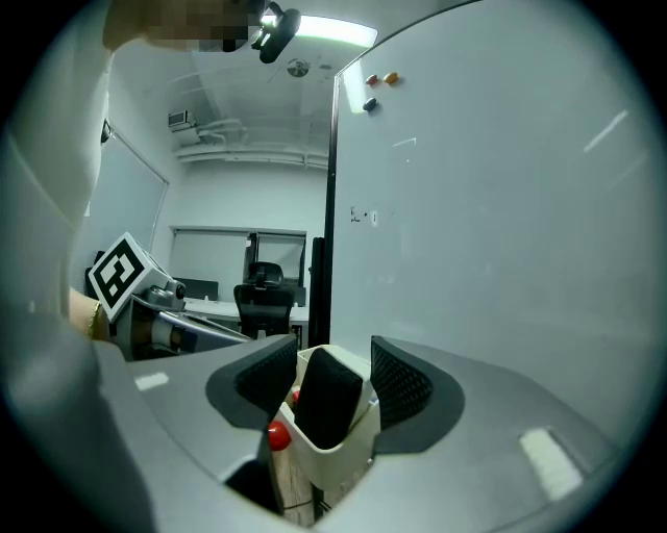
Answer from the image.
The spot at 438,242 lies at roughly 13.0cm from the camera.
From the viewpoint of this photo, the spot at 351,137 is 23.7cm away.
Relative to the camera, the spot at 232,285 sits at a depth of 197.0cm.
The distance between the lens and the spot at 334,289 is 22.8cm.
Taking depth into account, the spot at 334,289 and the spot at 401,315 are 10.6cm apart.
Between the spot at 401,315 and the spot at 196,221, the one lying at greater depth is the spot at 196,221.
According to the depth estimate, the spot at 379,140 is 19.0cm from the camera.
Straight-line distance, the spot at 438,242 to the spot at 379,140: 17.4cm.
